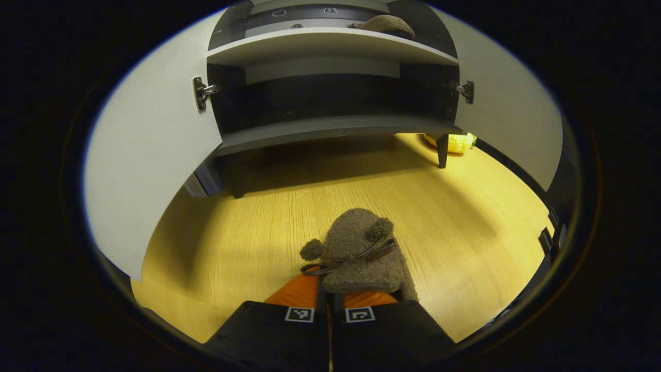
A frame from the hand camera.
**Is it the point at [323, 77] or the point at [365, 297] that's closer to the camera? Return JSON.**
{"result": "point at [365, 297]"}

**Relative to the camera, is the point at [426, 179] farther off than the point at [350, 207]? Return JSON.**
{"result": true}

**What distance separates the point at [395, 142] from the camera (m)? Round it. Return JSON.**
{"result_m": 0.46}

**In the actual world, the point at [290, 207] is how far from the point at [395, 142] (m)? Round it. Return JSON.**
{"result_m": 0.38}

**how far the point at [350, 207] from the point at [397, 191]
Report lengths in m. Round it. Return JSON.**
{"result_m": 0.10}

